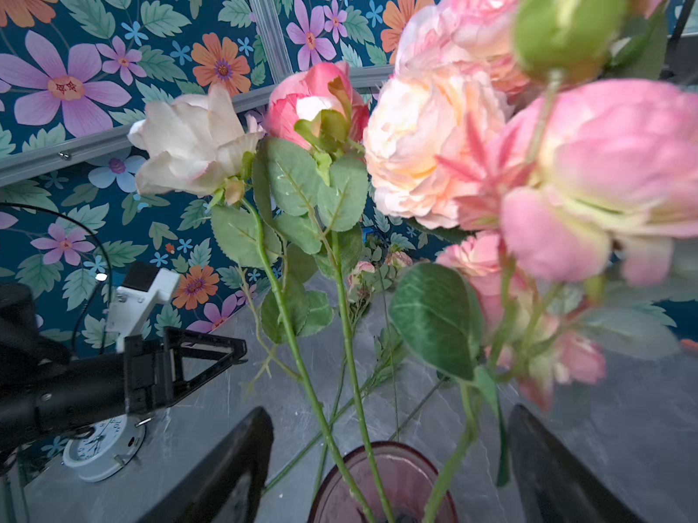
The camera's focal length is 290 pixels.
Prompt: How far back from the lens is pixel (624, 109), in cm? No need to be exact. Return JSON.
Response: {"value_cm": 6}

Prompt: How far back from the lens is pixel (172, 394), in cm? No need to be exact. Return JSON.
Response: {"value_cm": 28}

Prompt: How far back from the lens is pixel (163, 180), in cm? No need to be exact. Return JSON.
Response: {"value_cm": 17}

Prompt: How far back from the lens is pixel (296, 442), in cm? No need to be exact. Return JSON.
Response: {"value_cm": 47}

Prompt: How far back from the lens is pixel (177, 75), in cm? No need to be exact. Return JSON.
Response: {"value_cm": 59}

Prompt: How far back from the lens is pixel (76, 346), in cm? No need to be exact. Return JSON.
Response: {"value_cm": 60}

